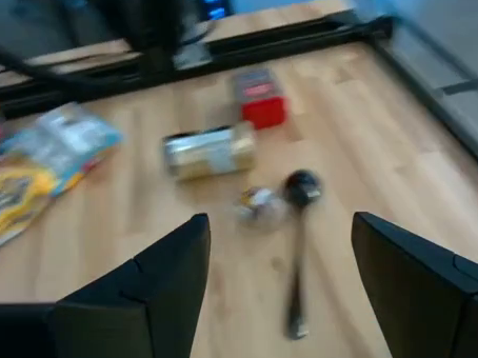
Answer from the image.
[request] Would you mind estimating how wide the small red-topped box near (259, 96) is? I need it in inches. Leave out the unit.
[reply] 2.4
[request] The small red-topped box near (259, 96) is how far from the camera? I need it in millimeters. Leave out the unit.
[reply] 472
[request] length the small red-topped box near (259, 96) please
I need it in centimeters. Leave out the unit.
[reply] 9.0
